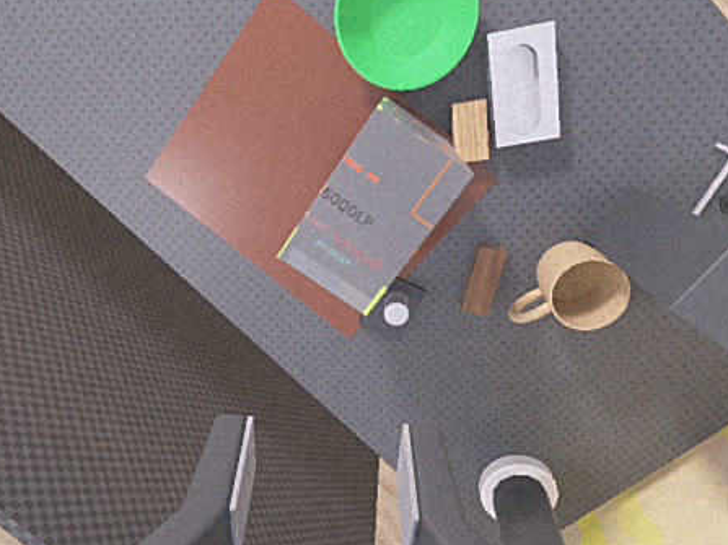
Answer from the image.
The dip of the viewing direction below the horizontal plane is 72°.
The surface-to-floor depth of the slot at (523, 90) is 2.1 centimeters.
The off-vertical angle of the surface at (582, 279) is 90°.
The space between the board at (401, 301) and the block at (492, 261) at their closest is 4.2 centimeters.
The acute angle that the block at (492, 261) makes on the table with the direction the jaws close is 82°.
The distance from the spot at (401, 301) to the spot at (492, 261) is 10.5 centimeters.
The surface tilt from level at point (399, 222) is 0°.
